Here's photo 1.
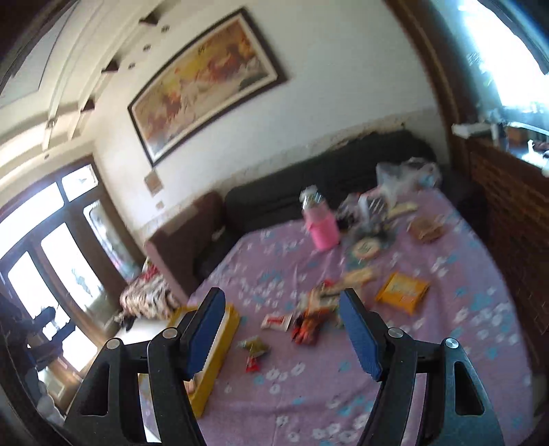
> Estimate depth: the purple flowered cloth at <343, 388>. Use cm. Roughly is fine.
27cm
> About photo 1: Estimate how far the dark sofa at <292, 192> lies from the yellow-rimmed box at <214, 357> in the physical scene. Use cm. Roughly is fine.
150cm
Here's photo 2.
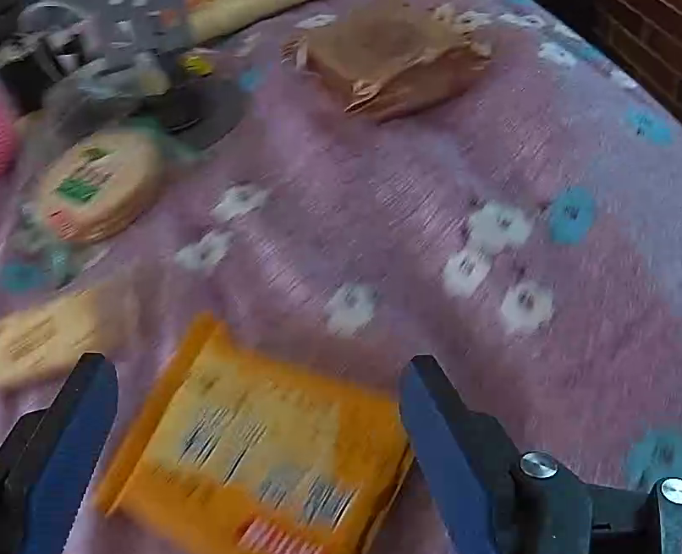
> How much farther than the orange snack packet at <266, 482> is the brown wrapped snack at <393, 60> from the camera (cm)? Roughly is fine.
10cm
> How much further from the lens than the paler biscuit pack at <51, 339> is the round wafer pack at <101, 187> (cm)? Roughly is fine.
5cm
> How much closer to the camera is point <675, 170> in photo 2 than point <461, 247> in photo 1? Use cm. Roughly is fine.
16cm
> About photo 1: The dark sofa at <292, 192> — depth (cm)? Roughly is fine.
173cm
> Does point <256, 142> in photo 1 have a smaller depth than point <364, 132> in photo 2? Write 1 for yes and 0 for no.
0
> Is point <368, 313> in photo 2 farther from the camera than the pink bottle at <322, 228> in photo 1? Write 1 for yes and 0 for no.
0
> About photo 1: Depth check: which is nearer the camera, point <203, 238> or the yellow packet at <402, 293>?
the yellow packet at <402, 293>
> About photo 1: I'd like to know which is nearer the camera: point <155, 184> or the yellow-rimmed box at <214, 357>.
the yellow-rimmed box at <214, 357>
